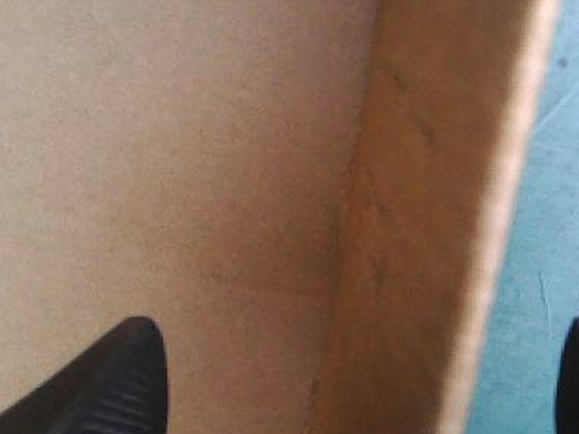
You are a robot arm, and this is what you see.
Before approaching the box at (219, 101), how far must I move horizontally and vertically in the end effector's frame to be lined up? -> Left: 3.2 cm; up: 3.0 cm
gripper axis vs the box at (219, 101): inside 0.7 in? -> Nope
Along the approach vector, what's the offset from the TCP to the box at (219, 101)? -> Approx. 6.2 cm
